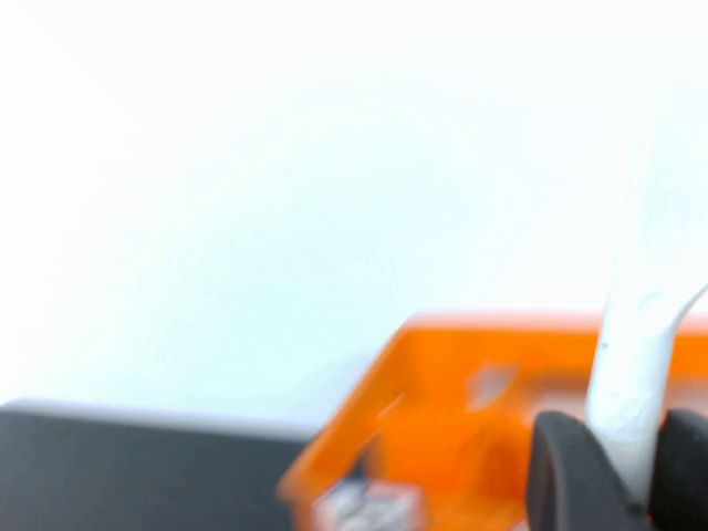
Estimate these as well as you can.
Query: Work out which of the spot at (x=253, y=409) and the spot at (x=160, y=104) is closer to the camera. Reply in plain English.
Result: Comparing the spot at (x=253, y=409) and the spot at (x=160, y=104), the smaller distance from the camera belongs to the spot at (x=160, y=104).
